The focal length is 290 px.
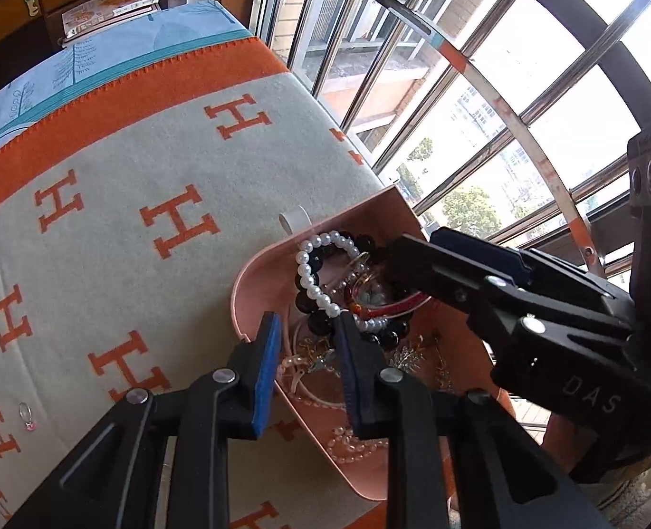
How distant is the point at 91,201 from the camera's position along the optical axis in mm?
167

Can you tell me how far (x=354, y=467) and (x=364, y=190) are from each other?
0.219m

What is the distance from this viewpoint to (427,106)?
39.1 cm

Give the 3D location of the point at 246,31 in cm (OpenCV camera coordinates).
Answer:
(-9.4, -28.3, 26.2)

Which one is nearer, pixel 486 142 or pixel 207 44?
pixel 207 44

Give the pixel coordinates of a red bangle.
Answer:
(395, 305)

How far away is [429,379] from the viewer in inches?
7.82

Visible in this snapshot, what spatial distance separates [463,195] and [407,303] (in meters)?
0.361

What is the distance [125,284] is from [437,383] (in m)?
0.236

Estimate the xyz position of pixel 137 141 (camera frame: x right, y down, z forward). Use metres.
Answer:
(-0.155, -0.099, 0.189)

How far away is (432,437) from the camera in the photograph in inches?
2.14

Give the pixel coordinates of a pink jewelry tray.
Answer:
[241,296]

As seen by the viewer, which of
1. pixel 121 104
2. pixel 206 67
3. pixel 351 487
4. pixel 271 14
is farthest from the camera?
pixel 271 14

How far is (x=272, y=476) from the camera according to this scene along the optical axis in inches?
6.30

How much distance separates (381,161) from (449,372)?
1.438 ft

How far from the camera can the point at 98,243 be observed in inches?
6.41

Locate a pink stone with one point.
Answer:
[27, 417]

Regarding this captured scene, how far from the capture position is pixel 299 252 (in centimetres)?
16.8

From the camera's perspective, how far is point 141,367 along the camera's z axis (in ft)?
0.506

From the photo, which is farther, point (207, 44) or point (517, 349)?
point (207, 44)

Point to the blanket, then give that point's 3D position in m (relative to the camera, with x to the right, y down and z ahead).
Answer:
(126, 170), at (-0.156, -0.071, 0.181)
